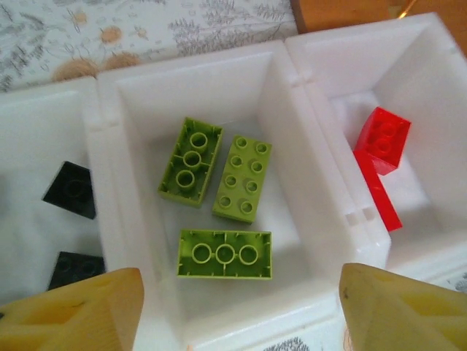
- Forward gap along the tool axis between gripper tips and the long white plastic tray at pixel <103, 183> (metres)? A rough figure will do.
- 0.06 metres in the pointing direction.
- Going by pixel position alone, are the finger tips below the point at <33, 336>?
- No.
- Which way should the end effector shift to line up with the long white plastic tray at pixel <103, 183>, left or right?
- Going by the photo, left.
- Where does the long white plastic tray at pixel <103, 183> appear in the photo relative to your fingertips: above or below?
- The long white plastic tray at pixel <103, 183> appears above the fingertips in the photo.
